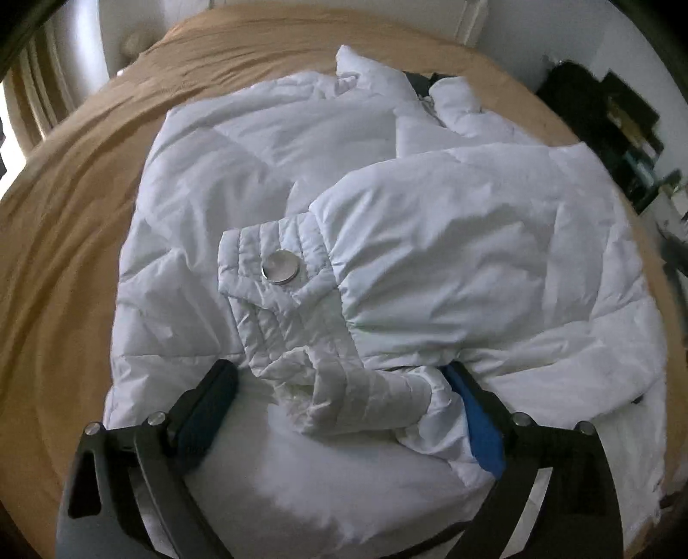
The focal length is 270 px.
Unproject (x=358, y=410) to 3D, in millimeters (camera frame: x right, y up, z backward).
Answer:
(6, -38, -77)

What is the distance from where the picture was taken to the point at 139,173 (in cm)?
15.4

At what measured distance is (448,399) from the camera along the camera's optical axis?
81 mm

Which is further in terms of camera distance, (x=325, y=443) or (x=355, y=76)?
(x=355, y=76)

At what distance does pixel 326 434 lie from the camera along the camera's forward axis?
8.3 centimetres

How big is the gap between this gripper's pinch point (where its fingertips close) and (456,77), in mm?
413

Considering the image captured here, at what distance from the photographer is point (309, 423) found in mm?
79

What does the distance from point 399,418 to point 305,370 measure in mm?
36

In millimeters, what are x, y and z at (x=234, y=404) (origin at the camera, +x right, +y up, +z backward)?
(-41, -44, -90)

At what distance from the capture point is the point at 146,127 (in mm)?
195

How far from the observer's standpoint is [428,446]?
81mm

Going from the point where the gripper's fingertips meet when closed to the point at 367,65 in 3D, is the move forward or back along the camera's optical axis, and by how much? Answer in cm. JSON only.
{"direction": "forward", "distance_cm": 11.1}

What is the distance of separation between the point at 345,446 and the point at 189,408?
0.06 metres

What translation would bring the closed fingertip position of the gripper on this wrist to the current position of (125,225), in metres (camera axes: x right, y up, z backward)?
(-0.145, 0.078, -0.002)

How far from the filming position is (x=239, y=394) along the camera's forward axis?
94mm

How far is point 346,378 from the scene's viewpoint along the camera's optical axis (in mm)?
76

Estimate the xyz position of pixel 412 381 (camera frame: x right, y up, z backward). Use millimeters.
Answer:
(24, -31, -84)

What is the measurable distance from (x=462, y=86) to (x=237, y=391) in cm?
42.8

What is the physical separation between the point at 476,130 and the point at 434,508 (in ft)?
1.12

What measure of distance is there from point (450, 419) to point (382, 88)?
1.038 feet

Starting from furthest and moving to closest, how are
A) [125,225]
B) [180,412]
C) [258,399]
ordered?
[125,225]
[258,399]
[180,412]

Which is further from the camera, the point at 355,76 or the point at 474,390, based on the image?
the point at 355,76

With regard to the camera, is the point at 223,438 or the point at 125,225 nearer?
the point at 223,438

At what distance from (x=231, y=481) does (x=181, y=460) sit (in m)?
0.02

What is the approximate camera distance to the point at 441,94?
273 millimetres

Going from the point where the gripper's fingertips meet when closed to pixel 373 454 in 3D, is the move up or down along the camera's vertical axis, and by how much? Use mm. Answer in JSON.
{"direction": "down", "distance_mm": 25}

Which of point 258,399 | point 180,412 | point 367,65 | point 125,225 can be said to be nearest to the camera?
point 180,412
